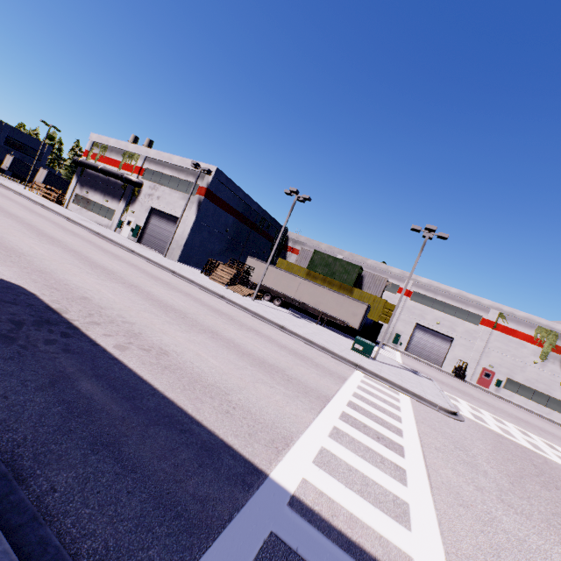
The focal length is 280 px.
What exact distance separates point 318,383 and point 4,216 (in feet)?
65.1

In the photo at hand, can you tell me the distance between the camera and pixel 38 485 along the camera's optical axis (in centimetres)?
300

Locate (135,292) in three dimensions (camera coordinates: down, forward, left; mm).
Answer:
(512, 12125, 6271)

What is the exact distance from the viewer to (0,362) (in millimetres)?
4562

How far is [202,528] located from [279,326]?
14.7 m

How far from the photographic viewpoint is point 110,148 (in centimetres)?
3725

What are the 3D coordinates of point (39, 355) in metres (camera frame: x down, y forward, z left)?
(1.38, 5.15, 4.44)

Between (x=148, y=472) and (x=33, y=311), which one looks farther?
(x=33, y=311)

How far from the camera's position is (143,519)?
311cm

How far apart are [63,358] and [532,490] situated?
1359 centimetres

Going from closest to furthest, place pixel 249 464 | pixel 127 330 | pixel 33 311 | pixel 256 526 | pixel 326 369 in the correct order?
pixel 256 526 → pixel 249 464 → pixel 33 311 → pixel 127 330 → pixel 326 369

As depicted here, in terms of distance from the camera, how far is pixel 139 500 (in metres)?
3.30

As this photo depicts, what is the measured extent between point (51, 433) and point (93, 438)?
497 mm

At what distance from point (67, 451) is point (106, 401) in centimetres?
121

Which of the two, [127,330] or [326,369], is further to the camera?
[326,369]

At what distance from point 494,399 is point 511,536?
104ft

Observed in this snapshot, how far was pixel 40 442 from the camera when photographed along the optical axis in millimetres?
3494

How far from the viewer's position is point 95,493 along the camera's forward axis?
316 centimetres

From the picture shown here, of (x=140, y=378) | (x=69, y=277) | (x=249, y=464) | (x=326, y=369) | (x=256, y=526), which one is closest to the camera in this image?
(x=256, y=526)

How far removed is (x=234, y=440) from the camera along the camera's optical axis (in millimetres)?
5105

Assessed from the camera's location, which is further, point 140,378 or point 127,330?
point 127,330

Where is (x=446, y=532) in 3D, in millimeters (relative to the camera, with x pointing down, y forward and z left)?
(4552, 5066, -3000)

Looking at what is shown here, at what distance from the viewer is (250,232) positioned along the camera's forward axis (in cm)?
3994
